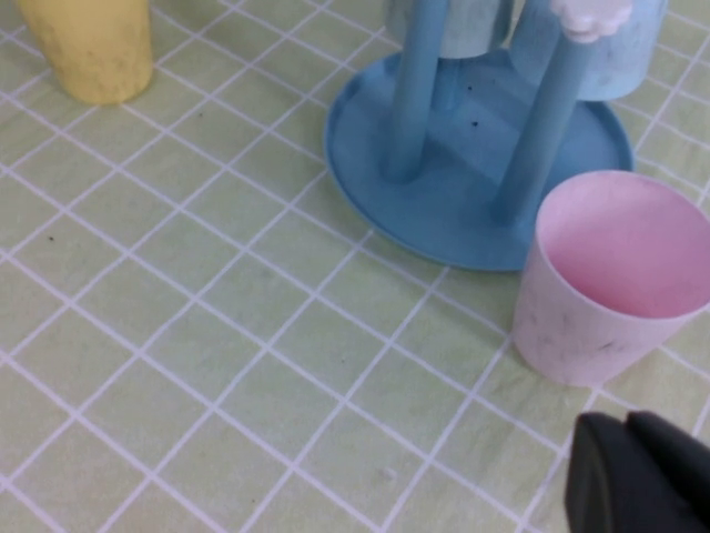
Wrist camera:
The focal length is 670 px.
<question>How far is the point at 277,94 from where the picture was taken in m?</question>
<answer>It's 0.44 meters away.</answer>
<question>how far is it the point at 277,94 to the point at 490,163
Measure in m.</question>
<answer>Close to 0.14 meters.</answer>
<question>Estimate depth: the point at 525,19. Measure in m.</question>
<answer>Depth: 0.36 meters.</answer>
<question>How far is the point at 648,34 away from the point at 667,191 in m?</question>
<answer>They're about 0.10 meters apart.</answer>
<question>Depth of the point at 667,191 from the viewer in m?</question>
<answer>0.30 meters, roughly.</answer>
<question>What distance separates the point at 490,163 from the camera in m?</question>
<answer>About 0.41 meters from the camera.</answer>
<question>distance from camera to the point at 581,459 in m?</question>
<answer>It's roughly 0.11 meters from the lens.</answer>
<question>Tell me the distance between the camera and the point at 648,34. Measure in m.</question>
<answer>0.34 meters, roughly.</answer>
